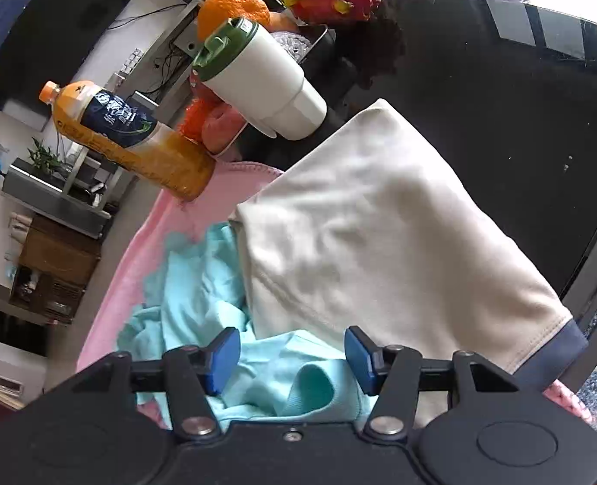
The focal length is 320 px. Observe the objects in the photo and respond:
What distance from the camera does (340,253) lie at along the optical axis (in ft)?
0.754

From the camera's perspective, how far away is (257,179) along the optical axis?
0.388 meters

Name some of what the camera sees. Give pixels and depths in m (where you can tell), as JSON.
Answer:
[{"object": "turquoise garment", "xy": [200, 296]}, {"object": "cream garment", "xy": [374, 240], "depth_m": 0.217}, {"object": "dark cuff", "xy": [554, 352], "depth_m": 0.119}, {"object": "dark glass tabletop", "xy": [503, 110]}]

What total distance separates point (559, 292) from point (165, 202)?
572mm

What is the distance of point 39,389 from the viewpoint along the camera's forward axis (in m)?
2.580

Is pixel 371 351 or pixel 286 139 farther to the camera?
pixel 286 139

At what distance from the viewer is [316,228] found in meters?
0.259

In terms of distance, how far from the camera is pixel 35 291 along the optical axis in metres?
1.944

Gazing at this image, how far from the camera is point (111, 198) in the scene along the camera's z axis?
218.9 centimetres

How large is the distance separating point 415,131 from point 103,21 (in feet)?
7.938

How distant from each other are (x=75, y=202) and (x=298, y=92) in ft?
7.650

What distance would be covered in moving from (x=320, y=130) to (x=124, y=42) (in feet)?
7.391

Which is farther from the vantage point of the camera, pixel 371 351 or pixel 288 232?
pixel 288 232

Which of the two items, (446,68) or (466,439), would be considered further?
(446,68)

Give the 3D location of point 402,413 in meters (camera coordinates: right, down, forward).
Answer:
(0.022, 0.036, 0.059)

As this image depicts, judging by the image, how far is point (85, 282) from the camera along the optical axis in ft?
7.050

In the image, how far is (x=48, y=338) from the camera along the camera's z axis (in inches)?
111.38

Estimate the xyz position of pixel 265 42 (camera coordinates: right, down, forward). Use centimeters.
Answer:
(-3.2, -20.0, 27.7)
